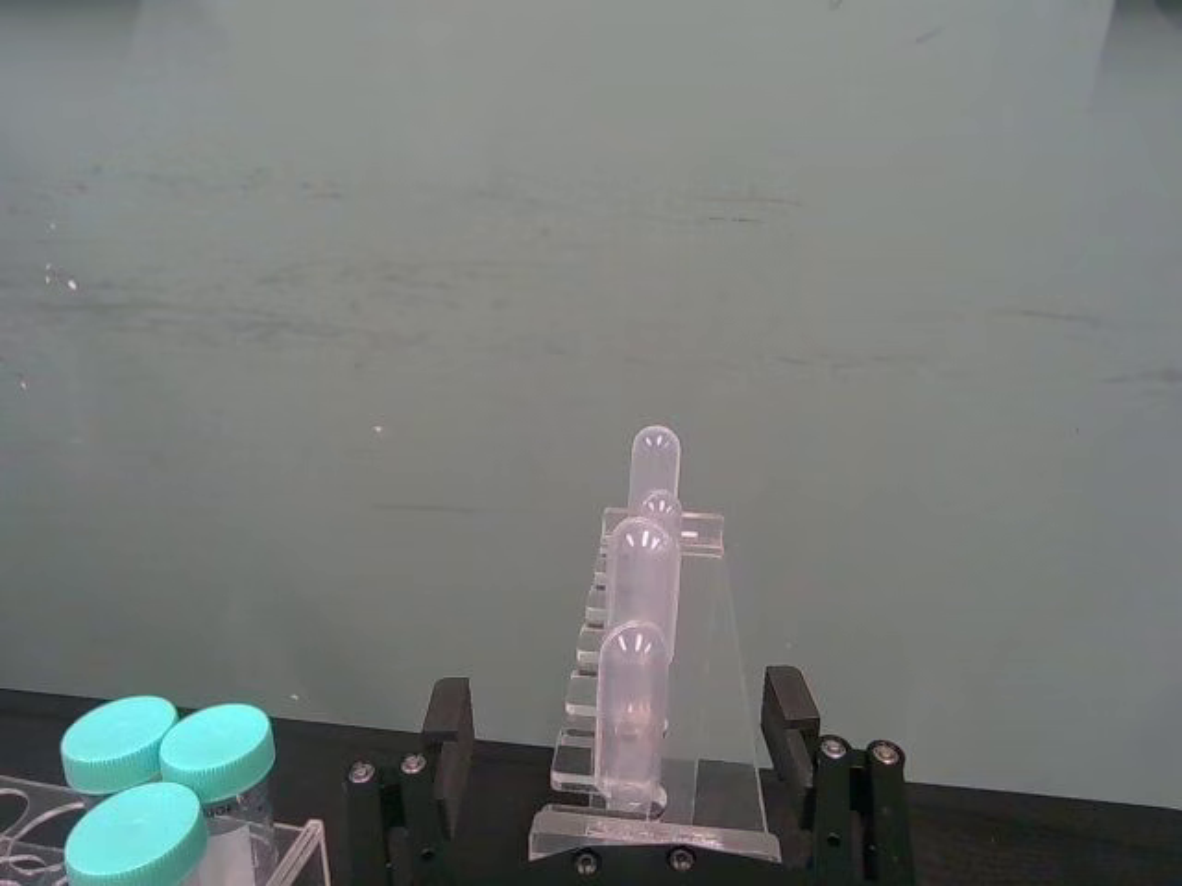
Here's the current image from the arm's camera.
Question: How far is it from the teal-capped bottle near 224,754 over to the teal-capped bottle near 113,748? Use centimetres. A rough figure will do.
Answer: ~4 centimetres

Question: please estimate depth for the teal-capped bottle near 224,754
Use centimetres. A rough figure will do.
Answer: ~23 centimetres

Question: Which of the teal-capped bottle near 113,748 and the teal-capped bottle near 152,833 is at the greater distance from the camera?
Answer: the teal-capped bottle near 113,748

